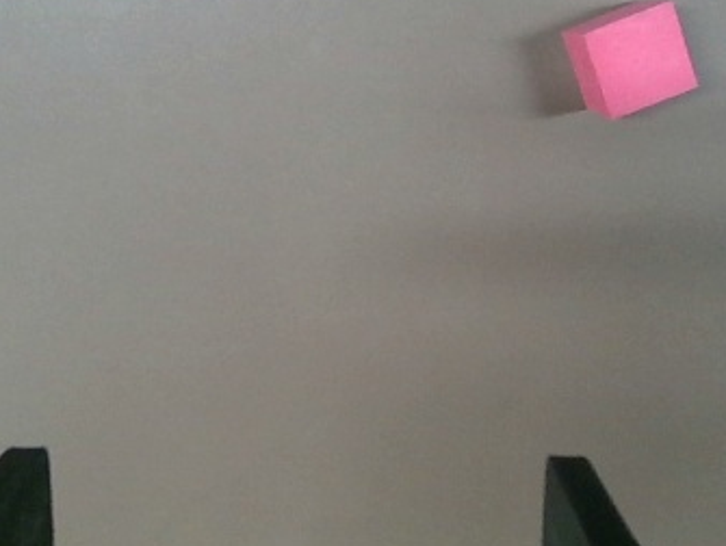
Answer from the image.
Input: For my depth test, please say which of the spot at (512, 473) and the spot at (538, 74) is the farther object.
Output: The spot at (512, 473).
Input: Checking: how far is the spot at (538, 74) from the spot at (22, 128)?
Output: 37.5 centimeters.
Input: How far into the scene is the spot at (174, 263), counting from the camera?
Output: 63.2 centimeters.
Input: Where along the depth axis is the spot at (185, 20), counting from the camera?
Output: 57.6 centimeters.
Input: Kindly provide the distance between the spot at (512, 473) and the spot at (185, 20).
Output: 42.7 centimeters.
